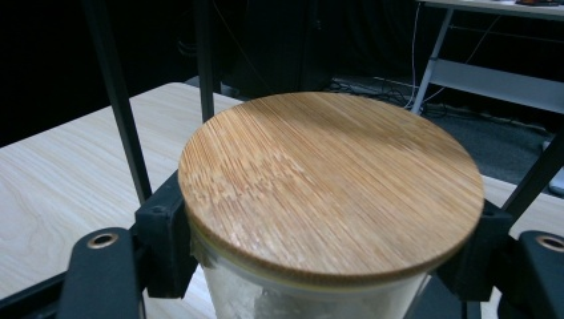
The range from the camera to the surface at <141, 158> is 25 cm.
The range from the camera to the surface at <217, 208> is 6 cm.
The range from the camera to the surface at <209, 130> is 8 cm.
The range from the camera to the surface at <357, 168> is 7 cm.
The range from the camera to the surface at <306, 160> is 7 cm.
The range from the camera to the surface at <413, 31> is 178 cm.
Along the camera's viewing axis, the surface at <387, 61> is 196 cm out.
